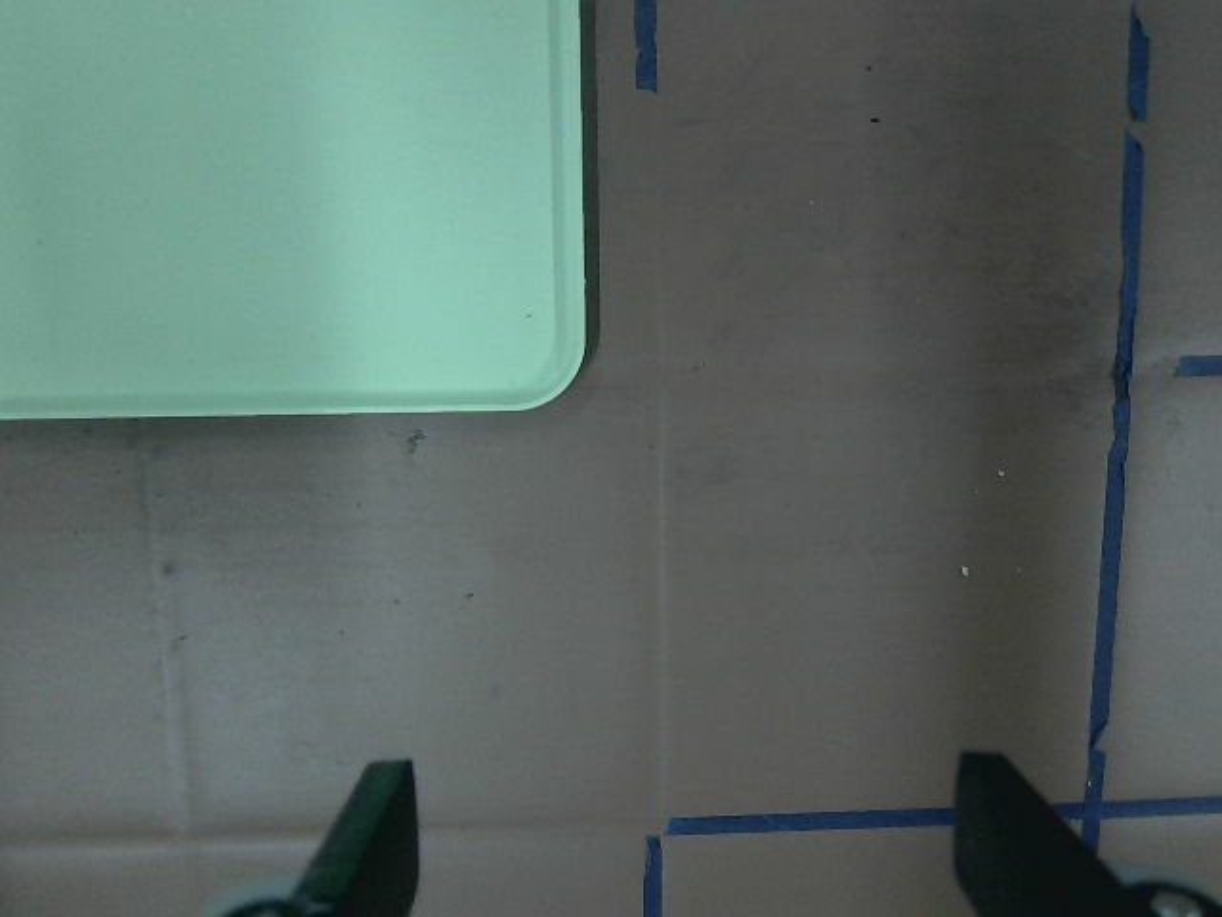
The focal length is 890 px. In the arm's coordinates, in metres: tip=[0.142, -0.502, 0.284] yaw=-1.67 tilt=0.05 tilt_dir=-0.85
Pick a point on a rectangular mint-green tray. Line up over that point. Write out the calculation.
Rectangular mint-green tray: at (277, 205)
Going straight down, the gripper lands at: (622, 530)
Offset right in the image ≈ -0.159 m
Offset up in the image ≈ 0.160 m
Image right, in the arm's axes = (cos(yaw), sin(yaw)) = (cos(-1.67), sin(-1.67)) = (-0.099, -0.995)
Image up, in the arm's axes = (-sin(yaw), cos(yaw)) = (0.995, -0.099)
Move = offset right × image right + offset up × image up = -0.159 × (-0.099, -0.995) + 0.160 × (0.995, -0.099) = (0.175, 0.142) m
Target = tip + move = (0.142, -0.502) + (0.175, 0.142) = (0.317, -0.360) m
Distance to move = √(0.175² + 0.142²) = 0.225 m
Lined up to begin with (within 0.02 m)? 0.225 ≥ 0.02, so no
